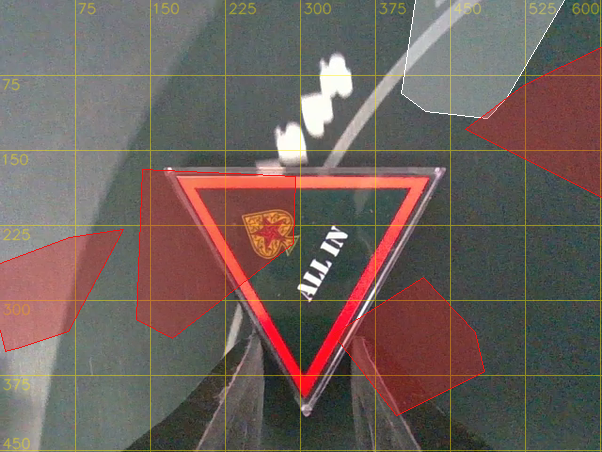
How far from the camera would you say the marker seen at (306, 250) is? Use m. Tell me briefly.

The marker seen at (306, 250) sits 0.087 meters from the camera.

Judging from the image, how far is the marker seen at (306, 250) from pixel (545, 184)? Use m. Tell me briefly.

Measured in 3D, the distance from the marker seen at (306, 250) to pixel (545, 184) is 0.068 meters.

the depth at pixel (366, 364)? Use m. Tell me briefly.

The camera is separated from pixel (366, 364) by 0.074 meters.

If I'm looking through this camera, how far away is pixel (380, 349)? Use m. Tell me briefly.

Pixel (380, 349) sits 0.079 meters from the camera.

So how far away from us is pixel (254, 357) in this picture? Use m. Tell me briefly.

Pixel (254, 357) has a depth from the camera of 0.080 meters.

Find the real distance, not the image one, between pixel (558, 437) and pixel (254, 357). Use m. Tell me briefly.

Taking depth into account, pixel (558, 437) and pixel (254, 357) are 0.085 meters apart.

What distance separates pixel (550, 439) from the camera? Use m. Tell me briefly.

The camera is separated from pixel (550, 439) by 0.097 meters.

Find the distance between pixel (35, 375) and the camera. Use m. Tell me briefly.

In camera coordinates, pixel (35, 375) has a depth of 0.097 meters.

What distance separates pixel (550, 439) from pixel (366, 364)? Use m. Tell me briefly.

From pixel (550, 439) to pixel (366, 364) it is 0.065 meters.

